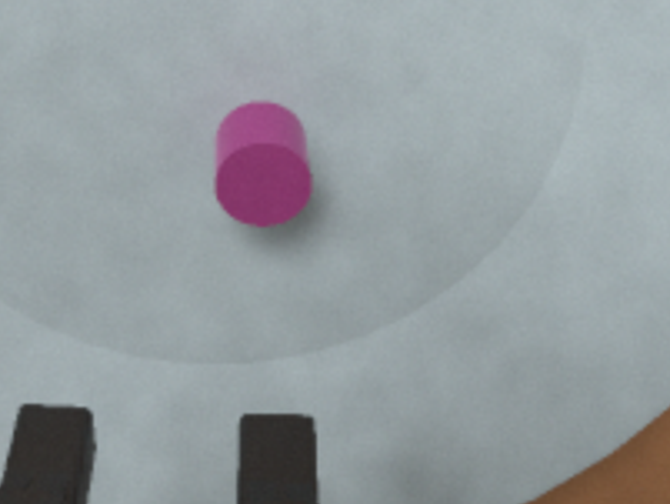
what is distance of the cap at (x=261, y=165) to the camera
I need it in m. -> Looks like 0.206 metres.
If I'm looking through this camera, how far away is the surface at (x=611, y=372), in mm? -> About 251 millimetres from the camera.
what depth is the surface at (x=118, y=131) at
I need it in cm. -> 21.9 centimetres or so.
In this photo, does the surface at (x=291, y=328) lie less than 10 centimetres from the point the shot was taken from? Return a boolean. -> False
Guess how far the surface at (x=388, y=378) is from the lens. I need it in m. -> It's about 0.260 metres away.
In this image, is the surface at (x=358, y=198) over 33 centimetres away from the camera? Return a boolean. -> False
